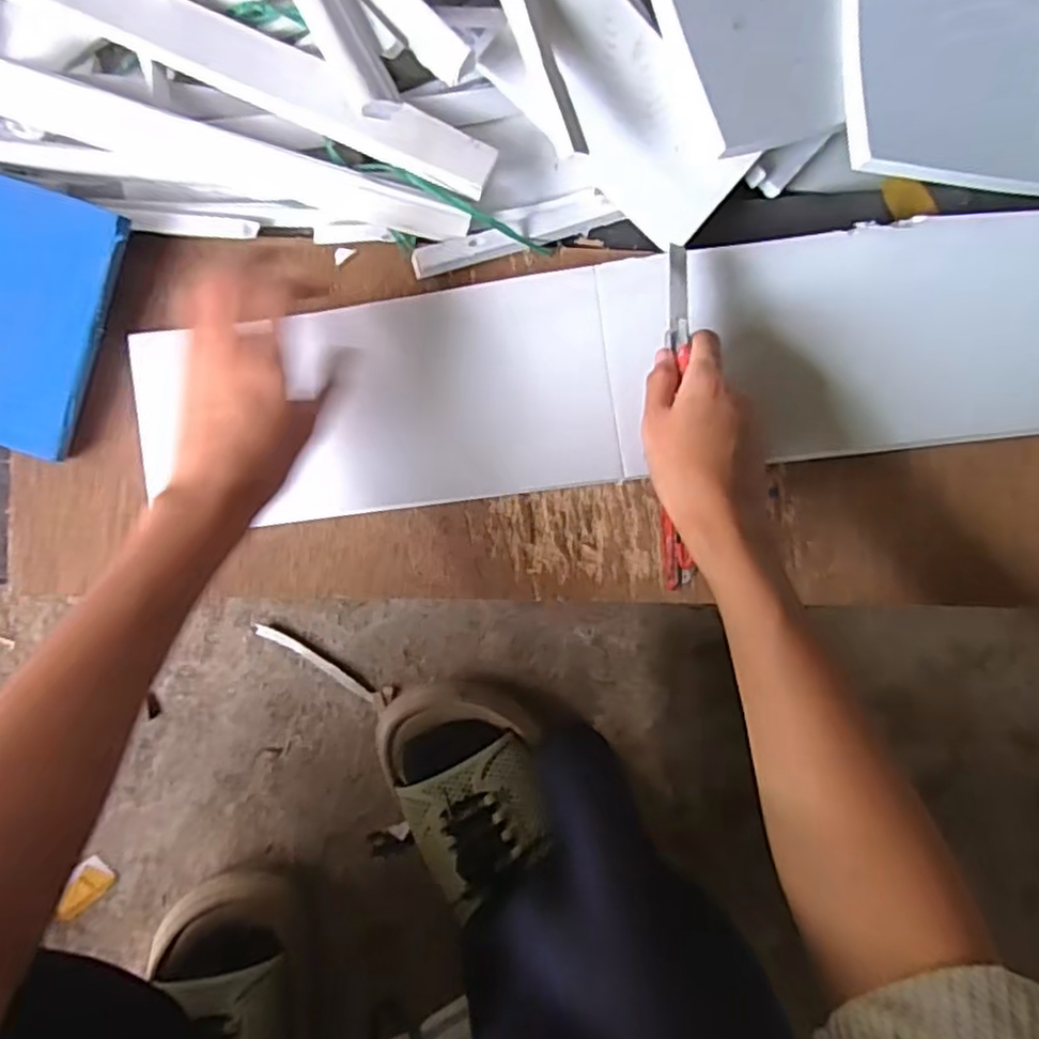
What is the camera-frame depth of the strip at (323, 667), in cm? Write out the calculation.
Edge pixels: (255, 623), (376, 696)
Physical size across the view ≈ 10.0 cm
Size in pixels = √((376 - 255)² + (696 - 623)²) = 141 px
Focal length ≈ 750 px
Distance = focal length × physical size / size in pixels = 750 × 10.0 / 141 = 53.2 cm
